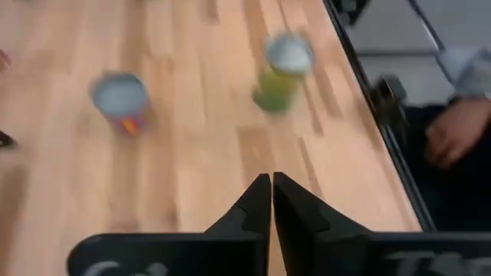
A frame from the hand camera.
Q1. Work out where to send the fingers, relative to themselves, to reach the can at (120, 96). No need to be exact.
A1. Left by 16 centimetres, then up by 0 centimetres, then forward by 20 centimetres.

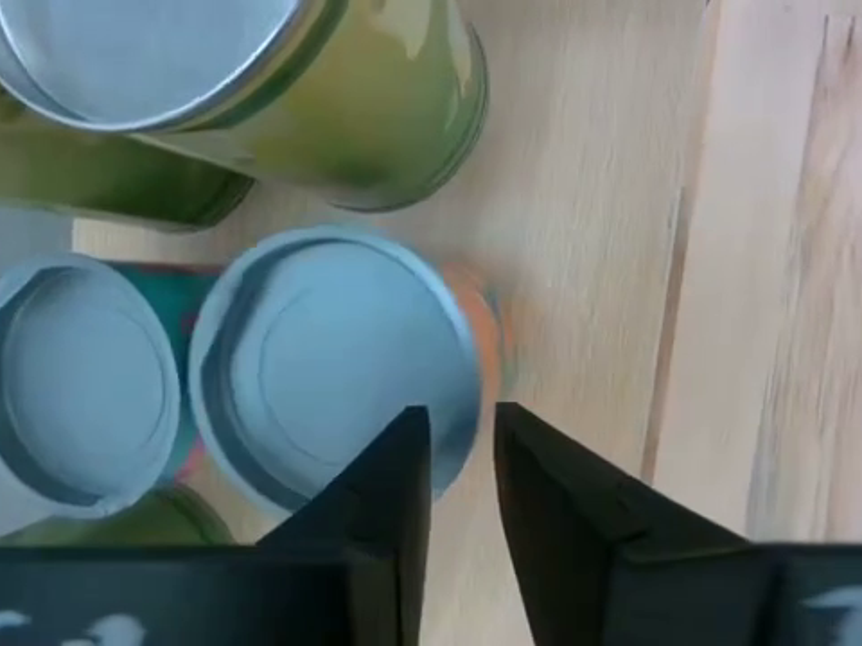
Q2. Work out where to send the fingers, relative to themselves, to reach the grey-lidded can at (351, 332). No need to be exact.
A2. Left by 2 centimetres, then up by 2 centimetres, then forward by 1 centimetre.

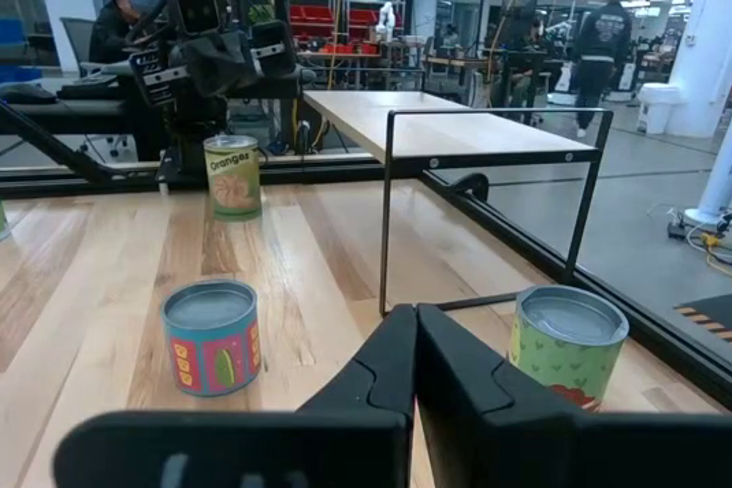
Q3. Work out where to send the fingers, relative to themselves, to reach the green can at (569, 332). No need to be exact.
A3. Right by 11 centimetres, then down by 9 centimetres, then forward by 14 centimetres.

